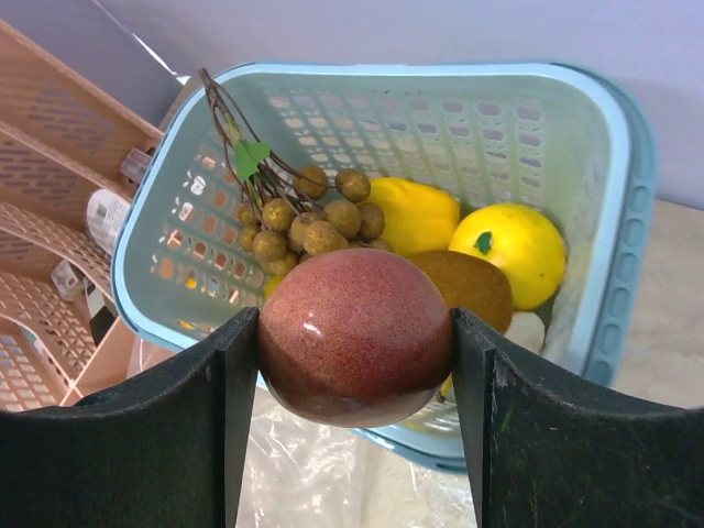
gripper lateral delta to the pale-blue perforated plastic basket at (546, 136) (cm; count right as positive): 10.7
the pale-blue perforated plastic basket at (546, 136) z-depth (cm): 24.2
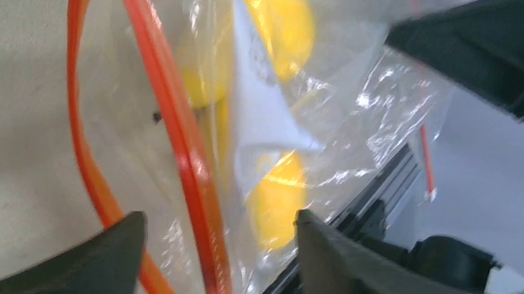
gripper lateral delta to the orange zip strip at (95, 186) (cm; use signs: + is right): -7.0
the orange zip strip at (95, 186) z-depth (cm): 19.9
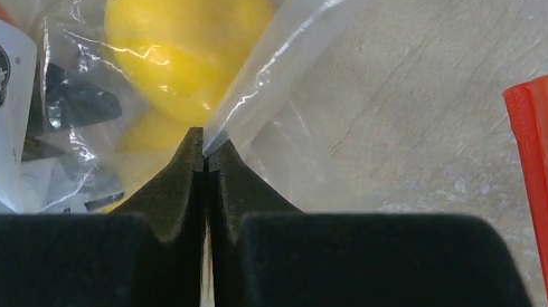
gripper lateral delta to the bag at (198, 27) (cm; use signs: + is right): -0.3
the bag at (198, 27) z-depth (cm): 17.7
